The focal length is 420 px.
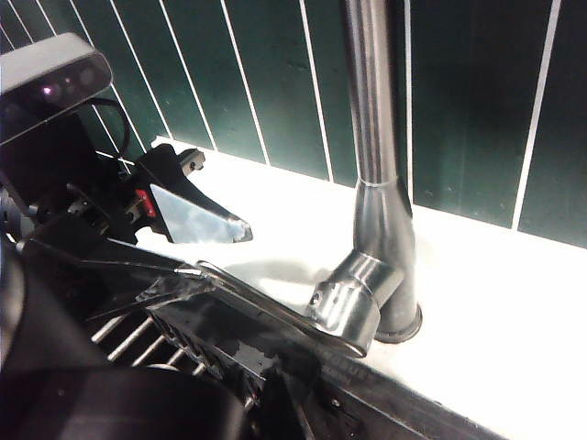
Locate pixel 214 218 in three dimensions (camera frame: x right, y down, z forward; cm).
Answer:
(-4.5, 0.0, 22.2)

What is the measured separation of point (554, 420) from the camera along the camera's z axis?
0.257 meters

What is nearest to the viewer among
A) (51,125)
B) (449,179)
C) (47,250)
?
(47,250)

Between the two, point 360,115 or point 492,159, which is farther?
point 492,159

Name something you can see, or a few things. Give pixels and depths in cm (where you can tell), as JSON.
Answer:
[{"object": "faucet", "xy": [376, 183], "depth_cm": 23.0}, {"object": "white counter", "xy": [514, 302], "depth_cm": 32.4}, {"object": "lever", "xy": [266, 312]}]

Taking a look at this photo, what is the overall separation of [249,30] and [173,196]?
0.553 feet

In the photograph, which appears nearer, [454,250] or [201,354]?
[454,250]

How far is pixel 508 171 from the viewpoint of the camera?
0.893 ft

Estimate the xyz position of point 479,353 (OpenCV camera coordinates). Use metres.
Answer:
(0.129, 0.096, 0.299)

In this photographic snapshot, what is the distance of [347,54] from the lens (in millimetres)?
189

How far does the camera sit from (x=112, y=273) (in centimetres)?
21.7

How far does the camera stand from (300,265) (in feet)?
1.280

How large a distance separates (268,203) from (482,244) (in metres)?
0.224

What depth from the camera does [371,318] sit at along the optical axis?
24.7 centimetres

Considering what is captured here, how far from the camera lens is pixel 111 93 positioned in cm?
53.1

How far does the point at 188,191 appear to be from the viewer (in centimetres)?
23.3

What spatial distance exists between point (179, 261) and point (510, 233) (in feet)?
0.768

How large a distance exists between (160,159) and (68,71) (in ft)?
0.217
